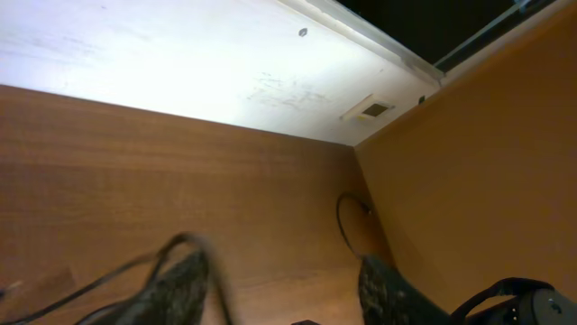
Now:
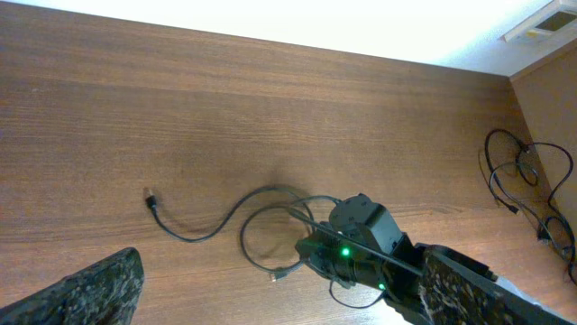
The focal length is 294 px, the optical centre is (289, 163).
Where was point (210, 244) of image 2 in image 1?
out of view
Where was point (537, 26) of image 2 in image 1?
[363, 112]
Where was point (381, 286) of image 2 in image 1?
out of view
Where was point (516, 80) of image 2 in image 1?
[358, 150]
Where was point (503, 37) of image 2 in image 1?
[341, 117]
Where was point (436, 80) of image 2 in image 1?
[294, 150]
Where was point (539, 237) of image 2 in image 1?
hidden
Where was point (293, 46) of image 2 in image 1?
[146, 113]
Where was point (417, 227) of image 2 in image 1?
[276, 298]
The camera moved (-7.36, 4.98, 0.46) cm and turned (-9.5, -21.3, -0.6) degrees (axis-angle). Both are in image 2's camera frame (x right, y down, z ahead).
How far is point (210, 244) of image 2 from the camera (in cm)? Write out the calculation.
Same point in image 1: out of view, so can't triangulate
Depth by eye ≈ 49.9 cm
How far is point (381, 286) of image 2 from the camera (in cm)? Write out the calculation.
Same point in image 1: out of view, so can't triangulate
Depth by eye ≈ 35.1 cm
